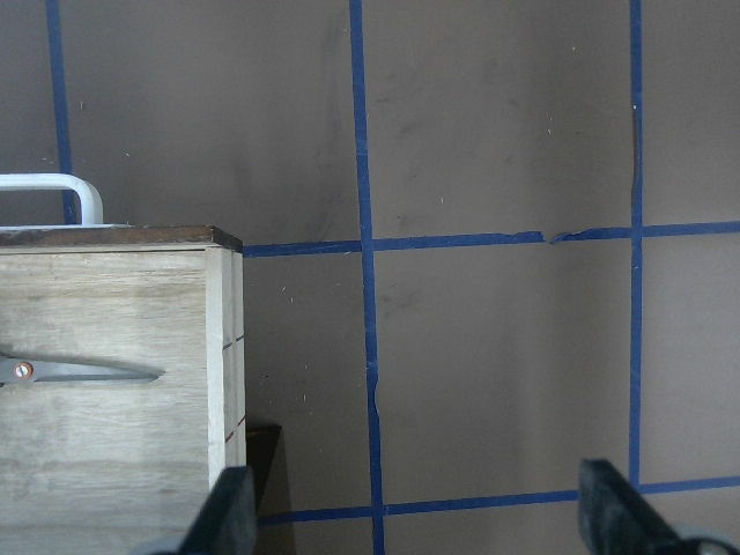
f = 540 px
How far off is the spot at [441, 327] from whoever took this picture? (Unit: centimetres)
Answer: About 47.0 centimetres
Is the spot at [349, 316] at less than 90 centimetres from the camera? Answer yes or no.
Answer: Yes
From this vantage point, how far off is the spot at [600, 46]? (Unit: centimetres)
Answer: About 45.2 centimetres
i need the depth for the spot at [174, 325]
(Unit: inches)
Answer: About 13.4 inches
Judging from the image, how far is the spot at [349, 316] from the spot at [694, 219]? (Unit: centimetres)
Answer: About 31.6 centimetres
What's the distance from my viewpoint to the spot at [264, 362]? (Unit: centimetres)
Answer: About 46.3 centimetres
